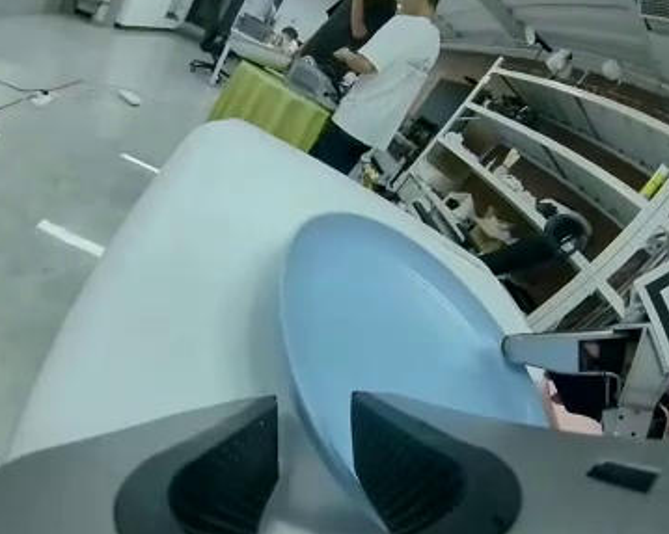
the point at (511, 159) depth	182.6 centimetres
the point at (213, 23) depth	293.0 centimetres
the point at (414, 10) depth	99.9 centimetres
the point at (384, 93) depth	118.1 centimetres
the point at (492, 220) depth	177.3 centimetres
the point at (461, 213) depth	207.6 centimetres
